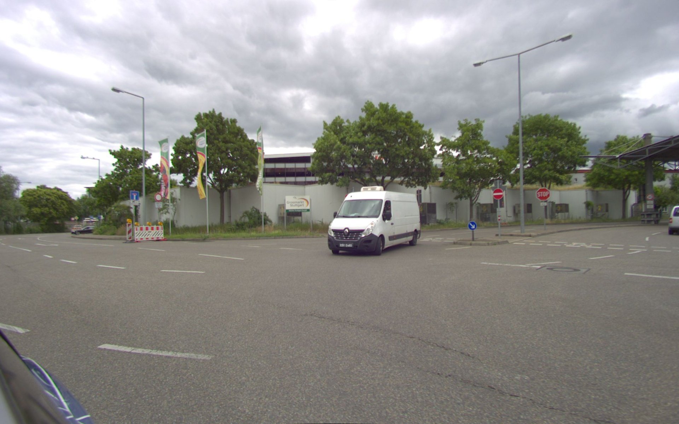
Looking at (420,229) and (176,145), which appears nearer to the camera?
(420,229)

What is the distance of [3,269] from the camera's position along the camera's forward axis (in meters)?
11.0

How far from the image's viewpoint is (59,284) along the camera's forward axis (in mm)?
7956

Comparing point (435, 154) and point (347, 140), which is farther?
point (435, 154)

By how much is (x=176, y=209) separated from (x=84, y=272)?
26146 mm

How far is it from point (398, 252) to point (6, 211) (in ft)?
290

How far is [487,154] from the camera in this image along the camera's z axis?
35.8 metres

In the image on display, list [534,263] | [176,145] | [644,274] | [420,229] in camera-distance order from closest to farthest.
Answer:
[644,274], [534,263], [420,229], [176,145]

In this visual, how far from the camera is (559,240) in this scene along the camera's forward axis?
17.3m

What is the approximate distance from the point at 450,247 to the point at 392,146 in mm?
16160

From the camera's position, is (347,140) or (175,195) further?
(175,195)

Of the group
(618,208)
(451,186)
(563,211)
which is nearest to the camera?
(451,186)

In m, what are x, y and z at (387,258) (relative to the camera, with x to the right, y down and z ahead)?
(1.74, 1.52, 11.54)

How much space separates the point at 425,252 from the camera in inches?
520

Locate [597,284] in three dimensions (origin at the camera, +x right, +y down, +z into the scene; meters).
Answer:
(4.86, 1.33, 6.51)

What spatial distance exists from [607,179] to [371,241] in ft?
164

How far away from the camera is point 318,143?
27600mm

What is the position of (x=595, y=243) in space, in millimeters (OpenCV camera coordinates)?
(11685, 1413, 15759)

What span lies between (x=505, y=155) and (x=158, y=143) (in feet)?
106

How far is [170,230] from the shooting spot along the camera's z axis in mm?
32617

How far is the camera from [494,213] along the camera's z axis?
41.4 meters

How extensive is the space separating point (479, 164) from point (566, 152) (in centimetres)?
1131

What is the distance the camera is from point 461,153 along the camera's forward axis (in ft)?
118
